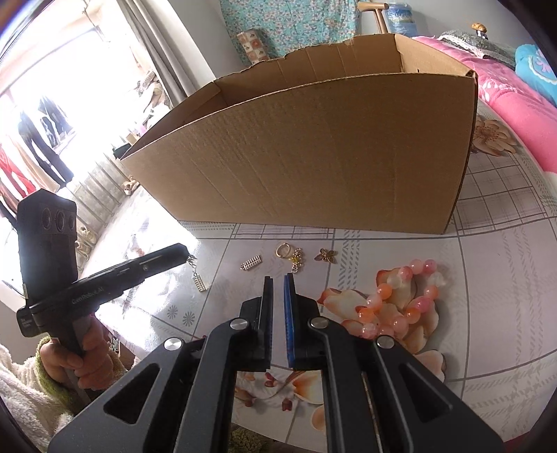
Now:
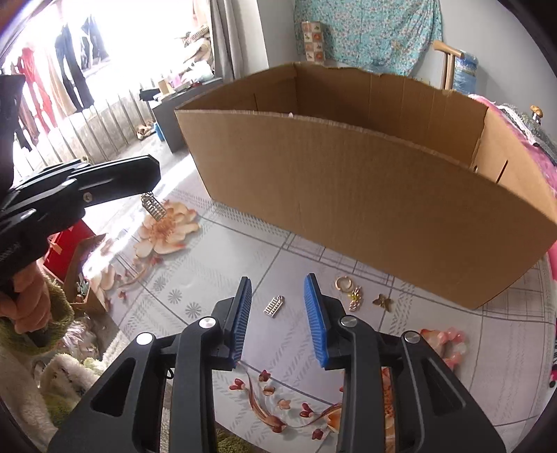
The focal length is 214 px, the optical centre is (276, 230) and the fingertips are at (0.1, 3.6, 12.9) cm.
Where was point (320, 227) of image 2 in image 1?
[259, 208]
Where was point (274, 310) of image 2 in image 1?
[229, 293]
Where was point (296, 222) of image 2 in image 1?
[239, 212]
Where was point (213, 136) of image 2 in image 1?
[149, 163]
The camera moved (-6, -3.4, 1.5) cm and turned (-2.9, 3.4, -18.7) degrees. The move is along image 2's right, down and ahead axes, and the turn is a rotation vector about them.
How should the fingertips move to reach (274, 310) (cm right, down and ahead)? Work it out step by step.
In image 1: (229, 293)
Lens distortion: small
Without the rotation = (229, 293) rotated by (2.9, -3.4, 18.7) degrees = (200, 262)
Shift in x = 200 - 274 = -74 px
Pixels from centre = 200 - 276 = -76 px
Depth = (focal length * move right - pixels from centre * move ahead) / shift = (214 * (-6) - (-76) * 1.5) / (-74) = (-1284 - (-114)) / (-74) = -1170 / (-74) = 15.8 cm
Right of the camera ≈ -0.1 cm
Down from the camera ≈ 6.2 cm
Offset = (right, down, depth) - fingertips = (-0.1, 6.2, 15.8) - (0.1, 3.6, 12.9) = (-0.2, 2.6, 2.9) cm
Would the fingertips close on that exact spot? no
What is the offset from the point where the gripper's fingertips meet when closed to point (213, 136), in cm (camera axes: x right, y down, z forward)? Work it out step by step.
In image 1: (149, 163)
Lens distortion: too large to triangulate
Estimated depth ≈ 14.7 cm
Right of the camera ≈ -4.8 cm
Down from the camera ≈ -7.2 cm
Offset = (right, down, depth) - fingertips = (-4.8, -7.2, 14.7) - (0.1, 3.6, 12.9) = (-4.9, -10.8, 1.8) cm
Would the fingertips close on that exact spot? no
